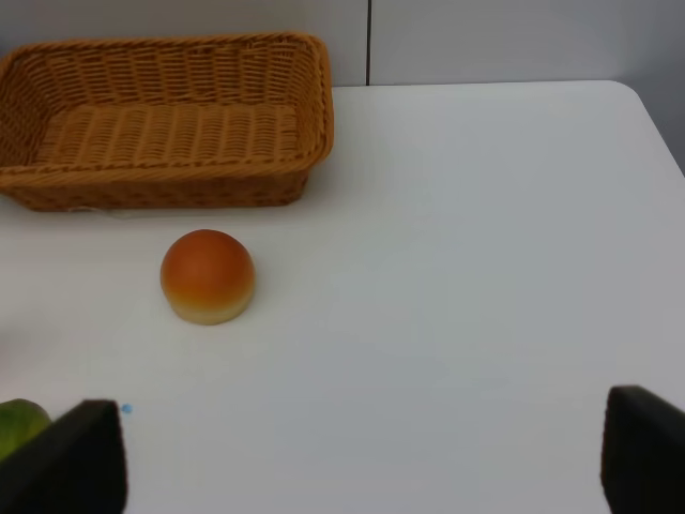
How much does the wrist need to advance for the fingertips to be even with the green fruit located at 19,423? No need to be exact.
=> roughly 20 centimetres
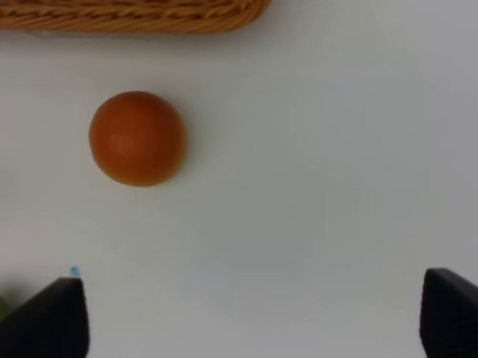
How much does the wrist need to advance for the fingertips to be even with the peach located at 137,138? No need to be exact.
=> roughly 18 centimetres
